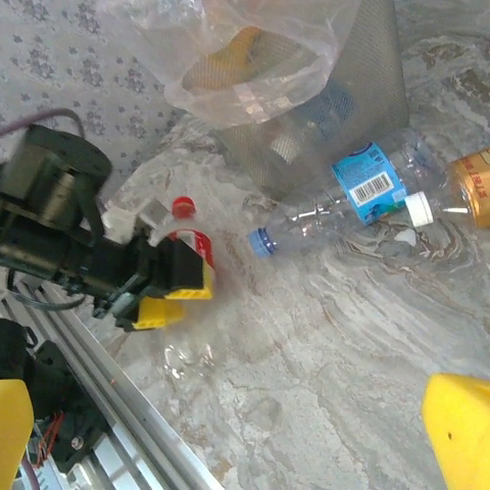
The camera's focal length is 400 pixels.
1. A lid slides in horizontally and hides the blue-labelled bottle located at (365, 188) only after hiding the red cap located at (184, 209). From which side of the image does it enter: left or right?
left
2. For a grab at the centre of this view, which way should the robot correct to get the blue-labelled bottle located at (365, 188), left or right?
right
